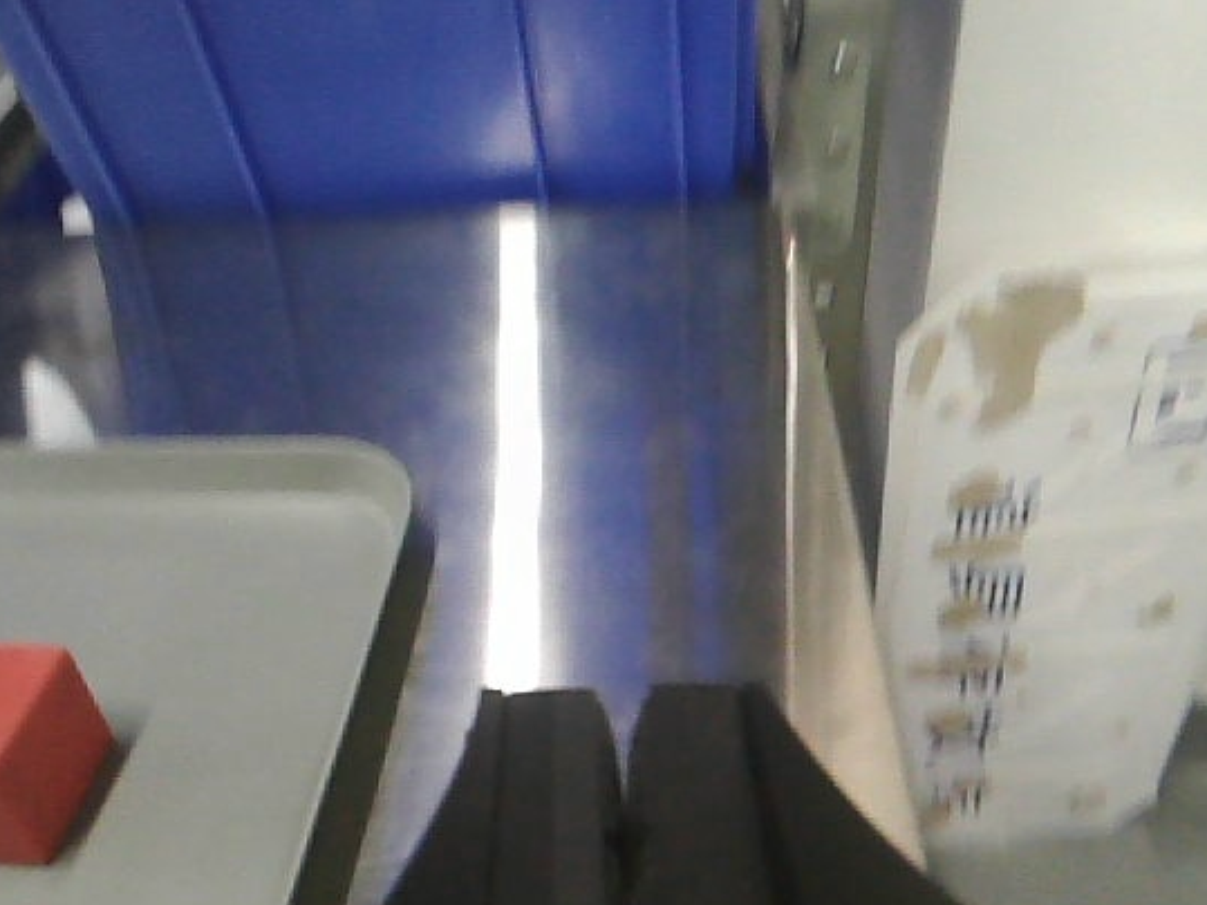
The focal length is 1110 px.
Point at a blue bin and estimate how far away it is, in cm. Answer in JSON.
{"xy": [191, 86], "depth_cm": 47.9}
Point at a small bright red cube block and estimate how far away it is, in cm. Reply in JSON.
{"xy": [7, 733], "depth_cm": 23.6}
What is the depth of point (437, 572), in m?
0.32
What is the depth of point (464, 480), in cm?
35.0
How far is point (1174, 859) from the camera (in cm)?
117.7
